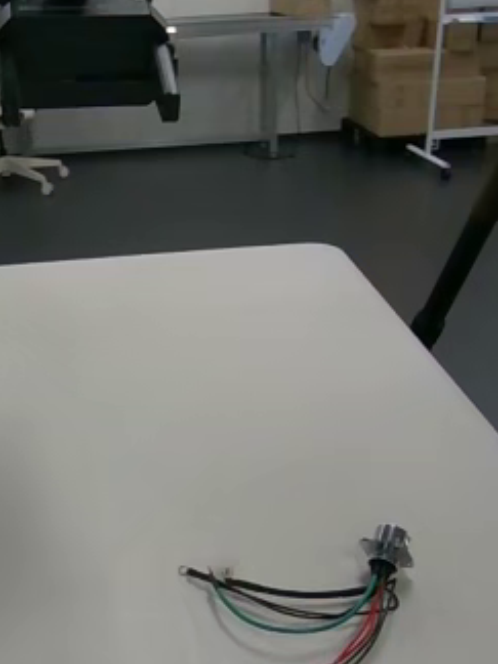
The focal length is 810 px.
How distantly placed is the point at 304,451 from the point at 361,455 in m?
0.052

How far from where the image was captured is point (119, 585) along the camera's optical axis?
1.866 ft

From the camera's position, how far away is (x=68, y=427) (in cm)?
78.2

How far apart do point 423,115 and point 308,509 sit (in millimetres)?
4477

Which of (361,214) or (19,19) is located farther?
(361,214)

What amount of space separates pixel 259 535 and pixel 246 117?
182.75 inches

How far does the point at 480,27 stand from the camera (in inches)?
183.12

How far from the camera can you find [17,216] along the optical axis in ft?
12.934

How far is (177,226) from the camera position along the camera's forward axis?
3.745 m

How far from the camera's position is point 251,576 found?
0.580 meters

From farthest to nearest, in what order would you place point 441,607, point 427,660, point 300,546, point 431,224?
1. point 431,224
2. point 300,546
3. point 441,607
4. point 427,660

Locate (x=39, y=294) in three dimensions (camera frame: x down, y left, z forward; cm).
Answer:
(-5.1, 29.1, 112.0)

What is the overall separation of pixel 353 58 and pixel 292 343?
4.355 meters

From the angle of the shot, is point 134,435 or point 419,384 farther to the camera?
point 419,384

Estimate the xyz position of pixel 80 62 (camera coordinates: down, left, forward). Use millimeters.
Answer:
(-177, 113, 555)

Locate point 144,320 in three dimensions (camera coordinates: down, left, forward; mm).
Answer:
(-12, 134, 1030)

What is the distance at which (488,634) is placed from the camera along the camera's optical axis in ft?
1.732

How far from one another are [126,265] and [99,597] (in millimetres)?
726

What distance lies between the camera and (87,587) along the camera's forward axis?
566 mm

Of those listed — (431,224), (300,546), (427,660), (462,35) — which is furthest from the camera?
(462,35)

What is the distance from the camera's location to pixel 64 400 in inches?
32.96

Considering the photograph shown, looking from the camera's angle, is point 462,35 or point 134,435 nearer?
point 134,435

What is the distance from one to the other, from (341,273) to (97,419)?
50.1 centimetres
